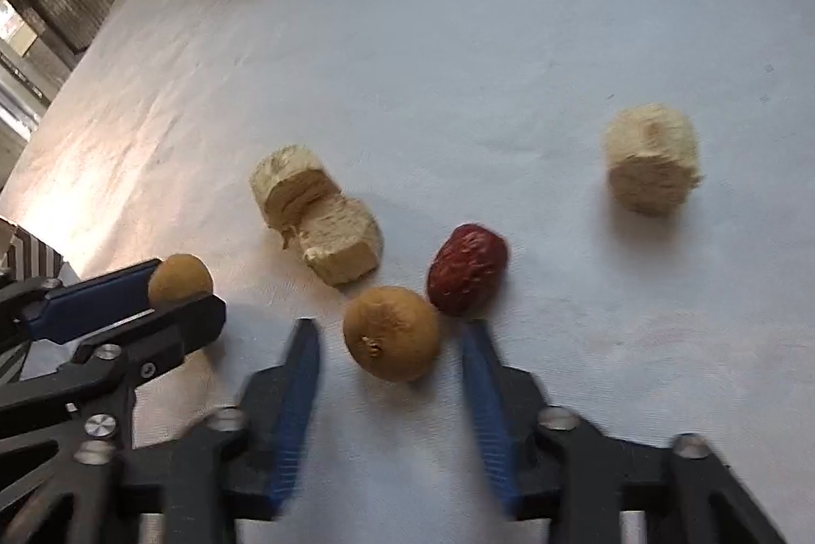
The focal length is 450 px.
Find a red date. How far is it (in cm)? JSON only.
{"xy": [466, 269], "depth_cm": 12.2}
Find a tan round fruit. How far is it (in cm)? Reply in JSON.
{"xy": [389, 325], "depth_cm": 11.3}
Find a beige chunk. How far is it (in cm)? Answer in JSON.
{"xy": [650, 143], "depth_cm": 10.9}
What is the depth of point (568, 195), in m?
0.14
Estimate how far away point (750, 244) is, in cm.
11.0
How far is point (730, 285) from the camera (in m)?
0.11
